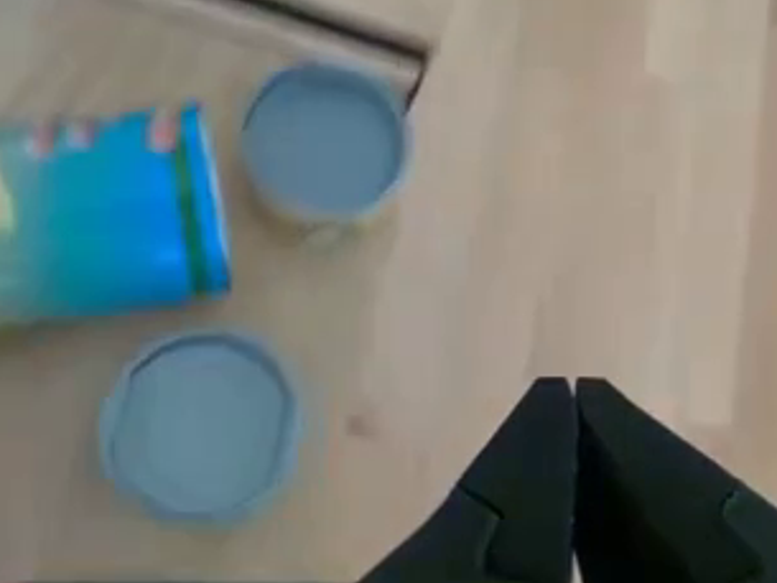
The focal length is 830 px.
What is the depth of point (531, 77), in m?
0.553
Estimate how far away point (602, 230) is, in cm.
53.7
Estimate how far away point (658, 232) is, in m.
0.548
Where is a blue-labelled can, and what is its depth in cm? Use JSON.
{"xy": [14, 235], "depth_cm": 24.8}
